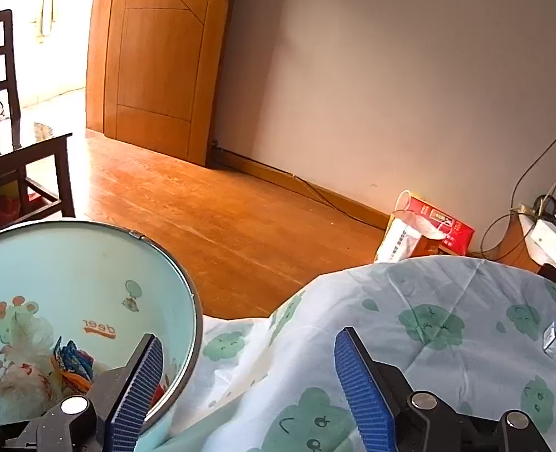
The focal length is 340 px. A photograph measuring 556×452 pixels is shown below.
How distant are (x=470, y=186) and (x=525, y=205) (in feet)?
1.01

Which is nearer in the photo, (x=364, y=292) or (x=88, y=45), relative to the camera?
(x=364, y=292)

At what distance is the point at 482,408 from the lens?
0.609 feet

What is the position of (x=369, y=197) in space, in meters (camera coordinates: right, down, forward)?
(0.463, -0.146, 1.695)

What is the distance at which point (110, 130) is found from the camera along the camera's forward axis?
1987 mm

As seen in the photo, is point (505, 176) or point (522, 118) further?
point (505, 176)

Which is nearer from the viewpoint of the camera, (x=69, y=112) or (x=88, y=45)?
(x=88, y=45)

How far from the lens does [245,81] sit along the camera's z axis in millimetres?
1673

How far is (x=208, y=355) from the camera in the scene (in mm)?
434

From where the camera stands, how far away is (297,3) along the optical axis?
1406mm

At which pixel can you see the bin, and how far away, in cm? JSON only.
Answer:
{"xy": [72, 275], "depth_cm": 28.7}

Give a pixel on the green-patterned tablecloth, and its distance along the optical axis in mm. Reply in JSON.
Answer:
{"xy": [389, 307], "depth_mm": 250}

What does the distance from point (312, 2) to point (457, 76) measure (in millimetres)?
741

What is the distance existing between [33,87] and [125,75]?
1695 mm

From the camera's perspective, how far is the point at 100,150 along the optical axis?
1817 mm

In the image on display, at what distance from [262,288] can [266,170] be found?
33.26 inches

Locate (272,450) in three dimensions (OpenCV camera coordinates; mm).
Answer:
(-1, 108, 141)

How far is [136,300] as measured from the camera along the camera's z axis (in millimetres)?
300

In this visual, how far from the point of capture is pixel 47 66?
2568mm
